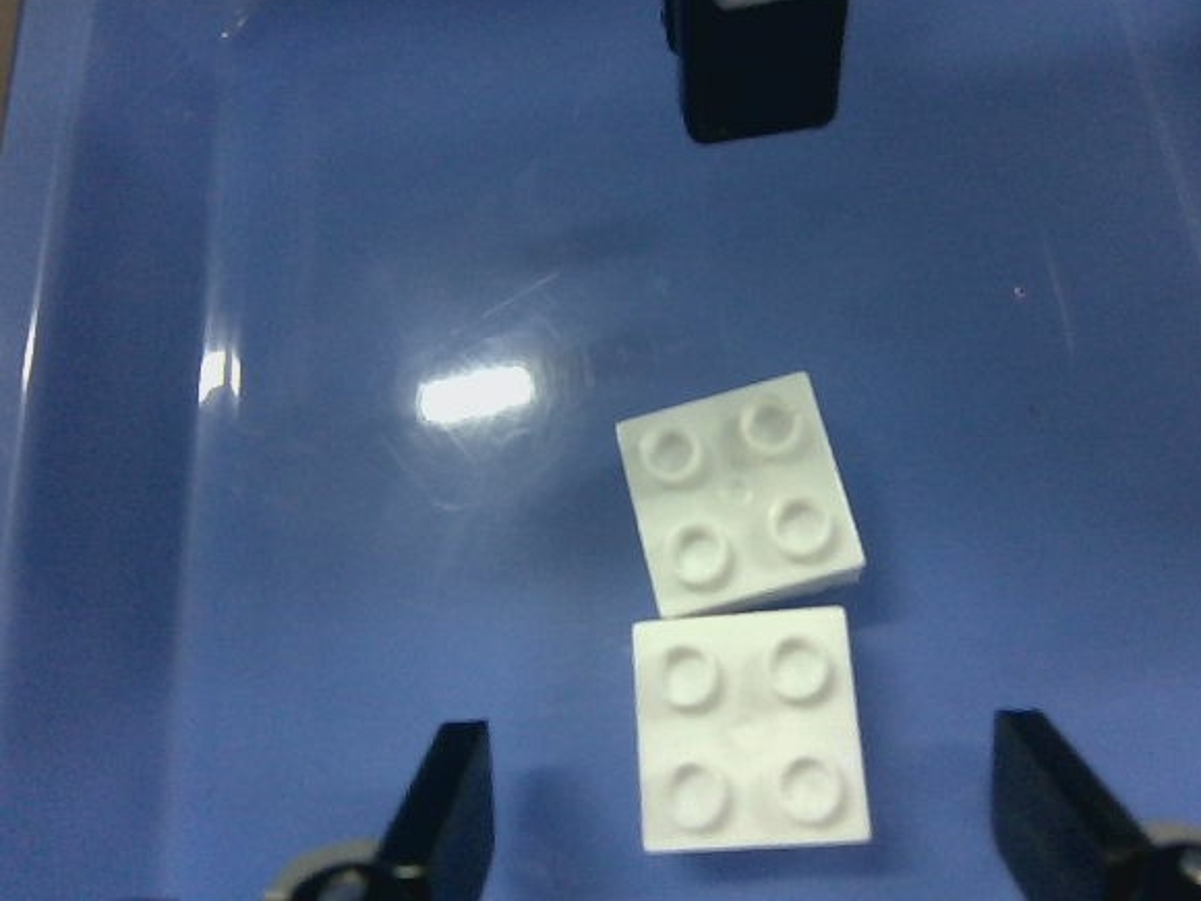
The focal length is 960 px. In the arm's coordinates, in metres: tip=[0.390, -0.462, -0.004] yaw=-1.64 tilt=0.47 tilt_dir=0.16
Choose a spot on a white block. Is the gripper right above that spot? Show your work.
White block: at (752, 765)
Spot straight below the gripper: (737, 750)
Error right in the image: about 0.003 m
Error up in the image: about -0.002 m
Image right, in the arm's axes = (cos(yaw), sin(yaw)) = (cos(-1.64), sin(-1.64)) = (-0.069, -0.998)
Image up, in the arm's axes = (-sin(yaw), cos(yaw)) = (0.998, -0.069)
Move = error right * image right + error up * image up = 0.003 * (-0.069, -0.998) + (-0.002) * (0.998, -0.069) = (-0.002, -0.003) m
Target = tip + move = (0.390, -0.462) + (-0.002, -0.003) = (0.388, -0.465) m
Distance to move = sqrt((-0.002)^2 + (-0.003)^2) = 0.004 m
Lined up (within 0.02 m)? 0.004 < 0.02, so yes
